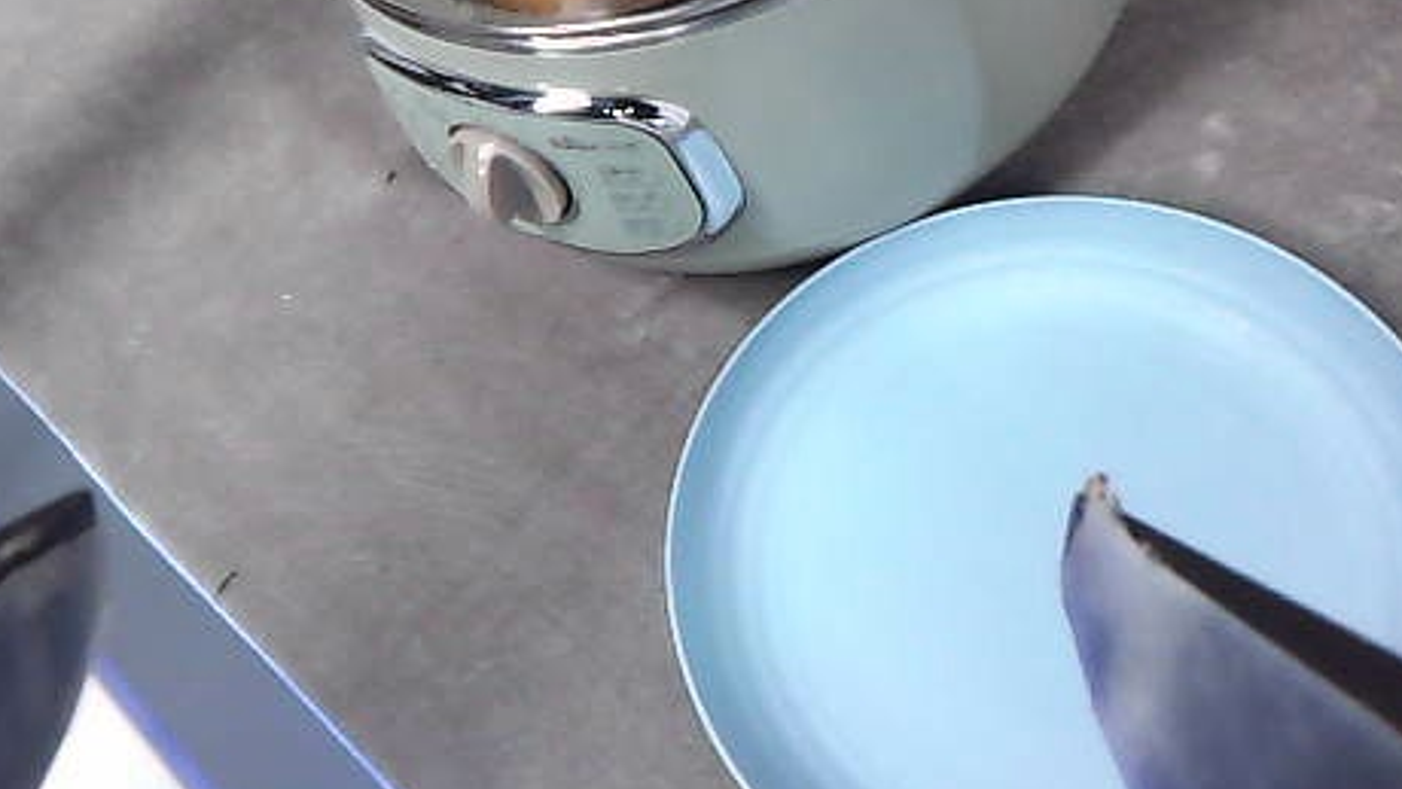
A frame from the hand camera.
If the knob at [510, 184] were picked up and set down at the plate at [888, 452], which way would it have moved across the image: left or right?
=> right
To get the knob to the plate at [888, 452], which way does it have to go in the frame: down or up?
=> down
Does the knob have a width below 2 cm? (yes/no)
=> no
